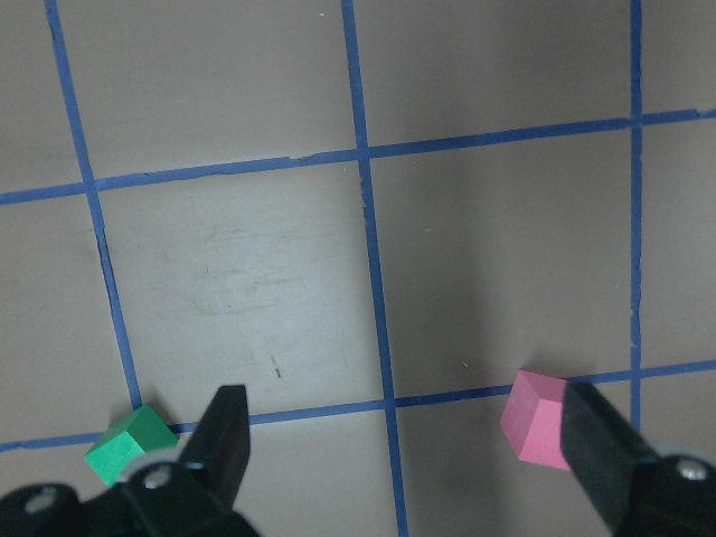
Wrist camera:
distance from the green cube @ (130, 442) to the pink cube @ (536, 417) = 35 centimeters
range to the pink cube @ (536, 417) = 44 centimeters
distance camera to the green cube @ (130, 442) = 45 centimeters
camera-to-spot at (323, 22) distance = 43 centimeters
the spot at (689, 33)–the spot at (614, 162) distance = 12 centimeters
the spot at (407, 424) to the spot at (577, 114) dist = 32 centimeters
